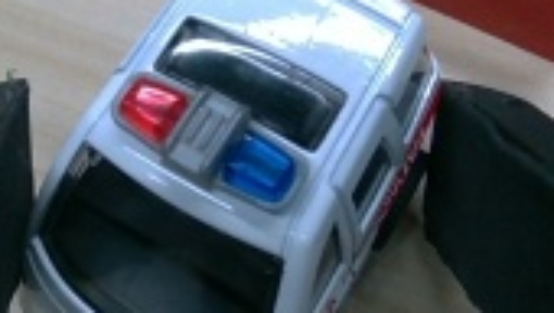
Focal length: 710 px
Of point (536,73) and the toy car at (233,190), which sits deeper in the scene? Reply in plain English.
Of point (536,73) and the toy car at (233,190), the camera is farther from point (536,73).
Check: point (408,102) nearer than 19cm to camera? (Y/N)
Y
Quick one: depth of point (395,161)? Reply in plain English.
Point (395,161) is at a depth of 9cm.
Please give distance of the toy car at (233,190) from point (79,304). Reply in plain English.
The toy car at (233,190) and point (79,304) are 2cm apart.
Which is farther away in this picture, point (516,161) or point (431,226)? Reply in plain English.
Of point (516,161) and point (431,226), the one with the larger depth is point (431,226).
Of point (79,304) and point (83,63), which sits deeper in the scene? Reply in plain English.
Ranking point (79,304) and point (83,63) by depth, the farther comes out as point (83,63).
